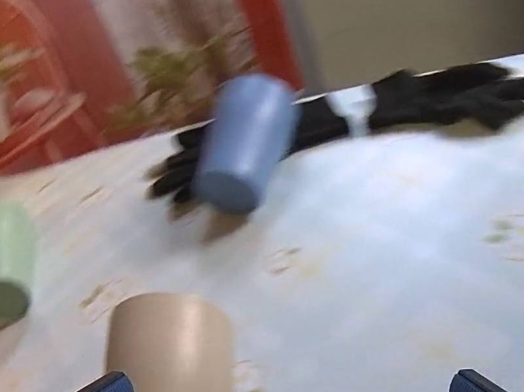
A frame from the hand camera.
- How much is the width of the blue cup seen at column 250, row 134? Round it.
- about 6 cm
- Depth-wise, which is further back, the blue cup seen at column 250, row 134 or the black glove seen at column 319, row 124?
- the black glove
